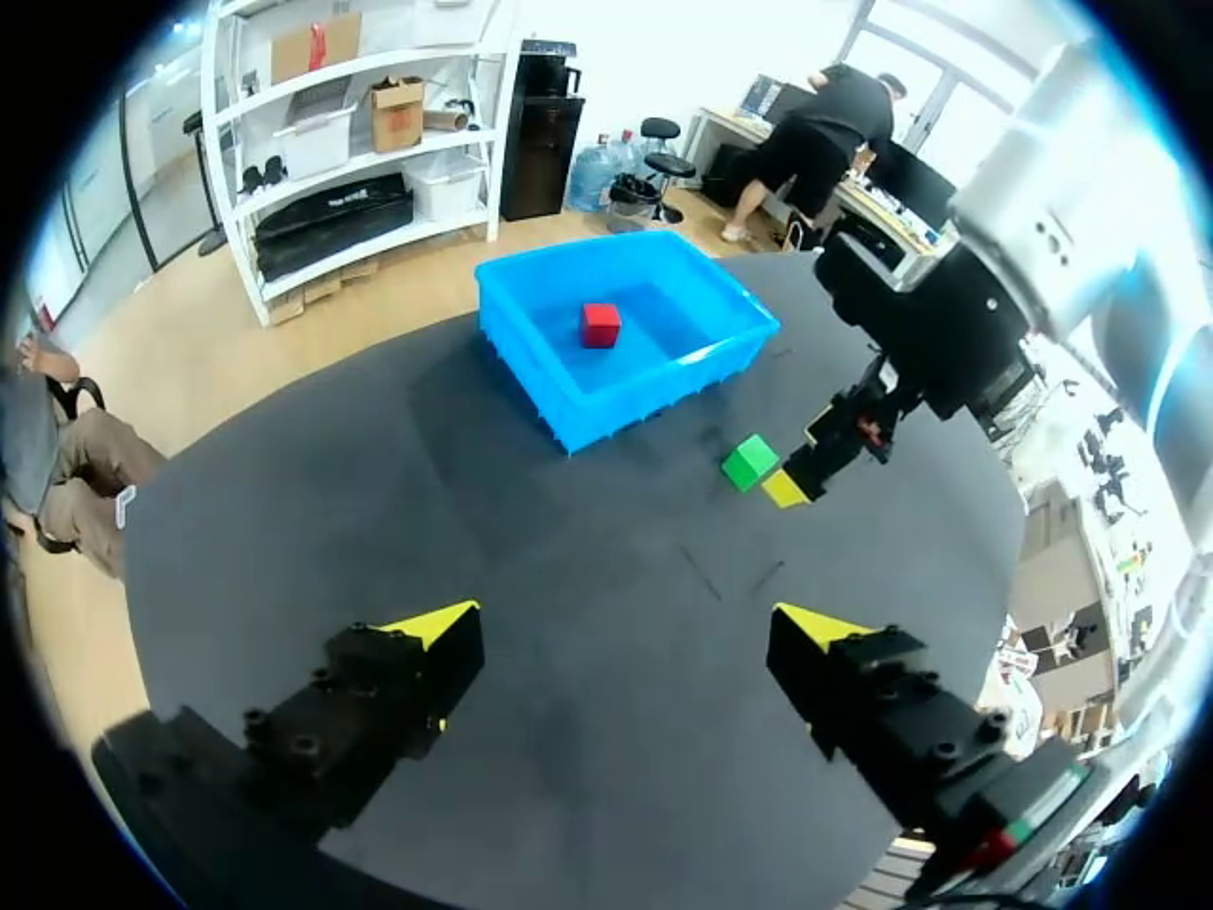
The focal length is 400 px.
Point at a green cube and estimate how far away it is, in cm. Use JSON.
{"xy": [751, 459], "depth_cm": 30.3}
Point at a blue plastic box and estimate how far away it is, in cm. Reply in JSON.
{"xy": [692, 330], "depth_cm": 40.3}
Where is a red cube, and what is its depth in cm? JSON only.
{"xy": [599, 317], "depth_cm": 33.3}
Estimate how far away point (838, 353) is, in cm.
47.6
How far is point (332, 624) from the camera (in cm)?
19.0
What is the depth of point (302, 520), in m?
0.21
